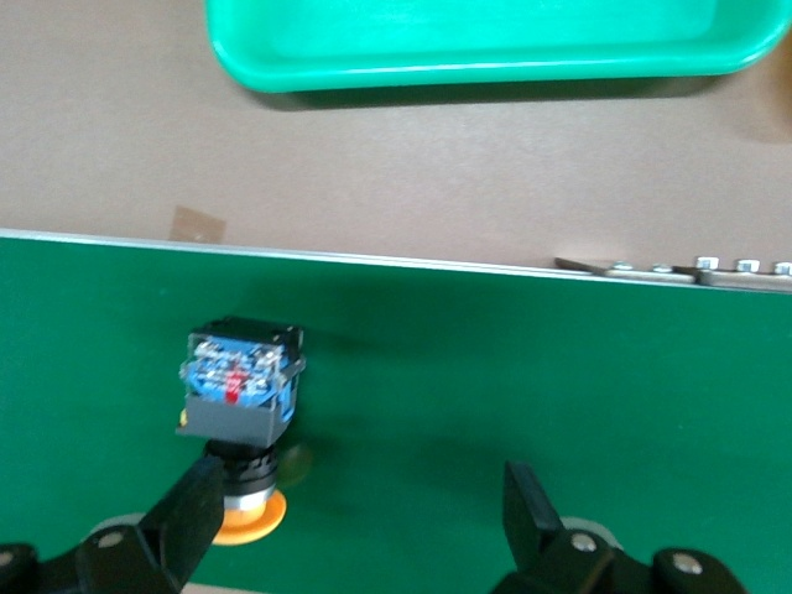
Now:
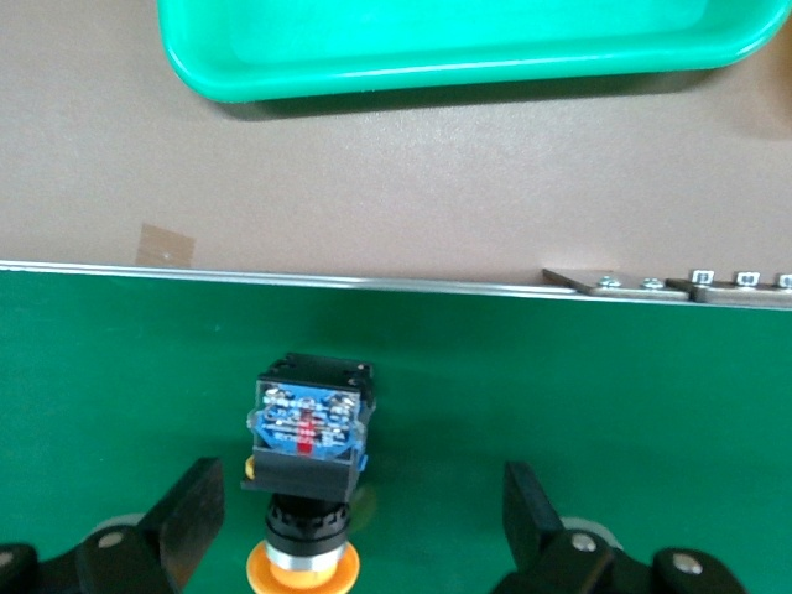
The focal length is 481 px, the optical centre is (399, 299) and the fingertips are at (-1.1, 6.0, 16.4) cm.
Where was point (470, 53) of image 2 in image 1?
[495, 54]
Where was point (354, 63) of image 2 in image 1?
[385, 60]
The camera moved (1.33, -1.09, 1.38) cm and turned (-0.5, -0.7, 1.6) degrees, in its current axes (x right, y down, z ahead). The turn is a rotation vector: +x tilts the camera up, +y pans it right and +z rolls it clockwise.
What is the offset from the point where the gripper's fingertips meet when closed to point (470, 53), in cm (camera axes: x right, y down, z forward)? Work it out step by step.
Match in image 1: (495, 54)
Lens distortion: small
Corrected for the turn = (495, 54) rotated by (0.5, 0.7, -1.6) degrees = (495, 45)
Parallax in x = 495 - 470 = 25 px
Pixels from centre = 495 - 399 = 96 px
Depth = (focal length * move right - pixels from centre * move ahead) / parallax = (481 * 1.33 - 96 * 1.38) / 25 = (639.73 - 132.48) / 25 = 507.25 / 25 = 20.3 cm
Right of the camera ≈ 3.1 cm
Down from the camera ≈ -10.5 cm
From the fingertips = (right, down, depth) - fingertips = (3.1, -10.5, 20.3) - (-1.1, 6.0, 16.4) = (4.2, -16.5, 3.9) cm
Would closing now pinch that exact spot? no
